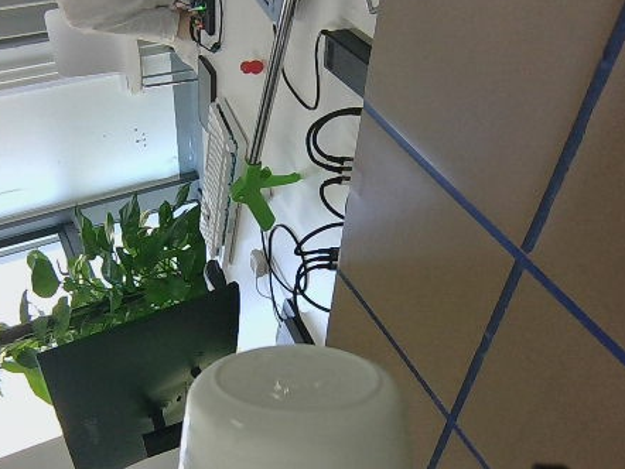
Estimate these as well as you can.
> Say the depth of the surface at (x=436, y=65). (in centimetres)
Approximately 55.0 cm
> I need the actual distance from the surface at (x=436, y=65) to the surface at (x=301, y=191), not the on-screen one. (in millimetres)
Approximately 516 mm
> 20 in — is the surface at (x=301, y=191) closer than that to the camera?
No
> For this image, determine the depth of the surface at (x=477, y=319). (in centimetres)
Approximately 59.7 cm
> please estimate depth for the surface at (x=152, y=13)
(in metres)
Approximately 1.516 m
